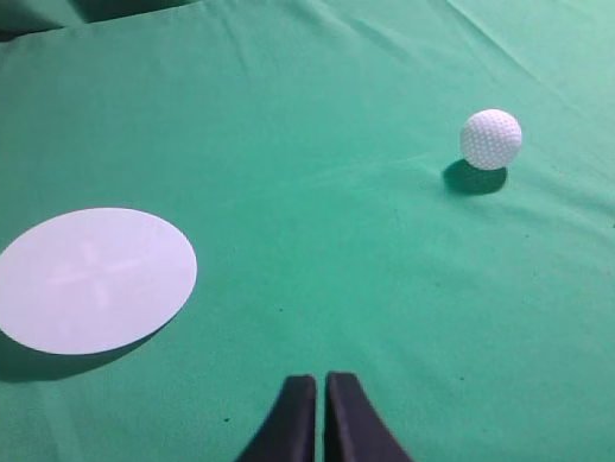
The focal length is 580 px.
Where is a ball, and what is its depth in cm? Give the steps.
Pixel: (490, 137)
Edge pixels: (461, 139), (521, 139)
Size in the image = 521 − 461 = 60 px
Actual size ≈ 3.8 cm
Distance = focal length × actual size ÷ size in the image = 580 × 3.8 ÷ 60 = 36.7 cm
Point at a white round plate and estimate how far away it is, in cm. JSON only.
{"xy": [92, 279], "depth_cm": 35.3}
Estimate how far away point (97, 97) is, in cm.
52.7
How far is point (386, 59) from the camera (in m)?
0.535
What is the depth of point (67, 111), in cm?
51.4
